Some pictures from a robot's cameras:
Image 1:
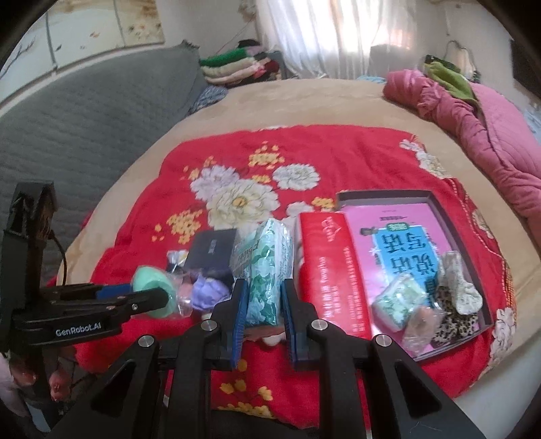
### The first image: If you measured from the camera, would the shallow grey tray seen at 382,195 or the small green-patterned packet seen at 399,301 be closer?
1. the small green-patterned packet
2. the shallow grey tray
1

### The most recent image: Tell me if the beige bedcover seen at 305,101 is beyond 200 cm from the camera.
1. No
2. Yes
1

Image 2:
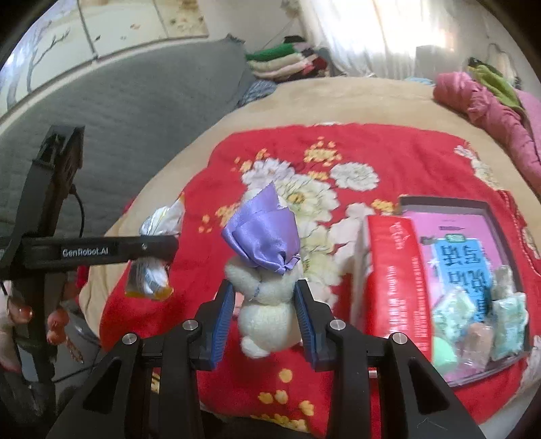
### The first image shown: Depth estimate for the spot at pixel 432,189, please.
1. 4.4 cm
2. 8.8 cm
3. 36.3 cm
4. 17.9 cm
3

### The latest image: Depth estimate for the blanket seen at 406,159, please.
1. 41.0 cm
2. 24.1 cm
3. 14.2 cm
1

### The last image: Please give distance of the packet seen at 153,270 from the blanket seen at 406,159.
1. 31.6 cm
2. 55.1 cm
2

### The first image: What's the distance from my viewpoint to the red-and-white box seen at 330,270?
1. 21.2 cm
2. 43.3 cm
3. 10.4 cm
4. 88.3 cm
1

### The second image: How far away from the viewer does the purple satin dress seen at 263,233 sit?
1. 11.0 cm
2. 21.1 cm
1

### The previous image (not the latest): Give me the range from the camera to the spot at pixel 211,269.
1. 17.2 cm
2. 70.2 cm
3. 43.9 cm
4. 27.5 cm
4

